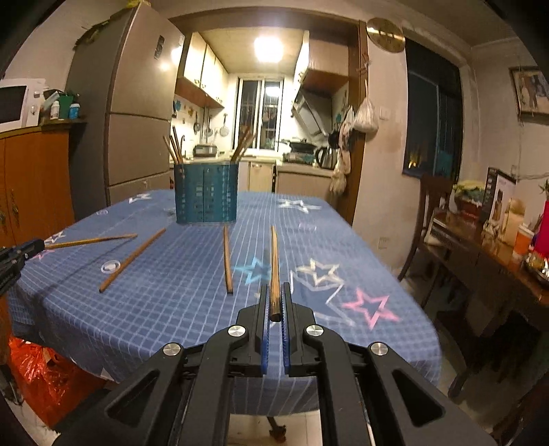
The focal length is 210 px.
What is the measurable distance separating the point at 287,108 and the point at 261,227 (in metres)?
3.401

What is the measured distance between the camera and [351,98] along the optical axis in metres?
1.317

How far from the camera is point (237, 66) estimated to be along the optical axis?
2500 millimetres

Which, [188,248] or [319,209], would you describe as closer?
[188,248]

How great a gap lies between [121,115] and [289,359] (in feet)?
3.709

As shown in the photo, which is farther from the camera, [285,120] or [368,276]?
[285,120]

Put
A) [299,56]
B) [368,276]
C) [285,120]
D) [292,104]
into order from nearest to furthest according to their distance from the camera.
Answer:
[368,276] → [299,56] → [292,104] → [285,120]

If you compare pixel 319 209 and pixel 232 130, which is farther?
pixel 232 130

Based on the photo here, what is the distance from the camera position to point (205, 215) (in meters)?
0.459

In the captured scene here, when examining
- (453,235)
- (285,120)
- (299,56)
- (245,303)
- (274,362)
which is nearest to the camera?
(274,362)

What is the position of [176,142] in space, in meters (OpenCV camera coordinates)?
(-0.231, -0.219, 0.435)

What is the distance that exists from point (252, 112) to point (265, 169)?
120.7 cm

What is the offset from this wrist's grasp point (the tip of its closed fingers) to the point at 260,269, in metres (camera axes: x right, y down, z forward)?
(-0.020, 0.015, 0.176)

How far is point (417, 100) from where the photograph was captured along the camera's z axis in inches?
45.53

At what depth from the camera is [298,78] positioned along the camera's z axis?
1686mm

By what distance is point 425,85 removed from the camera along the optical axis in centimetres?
110.8

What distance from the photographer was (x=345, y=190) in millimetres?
1515

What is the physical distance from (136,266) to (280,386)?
0.265 meters

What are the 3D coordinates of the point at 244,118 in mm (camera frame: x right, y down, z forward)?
(-503, -1988, 3241)

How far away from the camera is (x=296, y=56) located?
206.5 centimetres

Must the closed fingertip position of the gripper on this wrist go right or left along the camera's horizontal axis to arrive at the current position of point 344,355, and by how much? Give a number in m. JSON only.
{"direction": "right", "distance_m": 0.023}

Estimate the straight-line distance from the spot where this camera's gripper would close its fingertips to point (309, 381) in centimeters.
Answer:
9.2

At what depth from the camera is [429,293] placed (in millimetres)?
1175

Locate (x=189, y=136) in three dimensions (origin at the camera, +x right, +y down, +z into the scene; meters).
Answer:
(-1.244, -1.443, 2.719)

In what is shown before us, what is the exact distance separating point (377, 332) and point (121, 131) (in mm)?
1160

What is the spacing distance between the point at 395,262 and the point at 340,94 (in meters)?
1.667

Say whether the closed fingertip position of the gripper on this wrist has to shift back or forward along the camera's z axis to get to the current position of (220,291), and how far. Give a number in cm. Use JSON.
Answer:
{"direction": "forward", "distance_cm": 11.9}
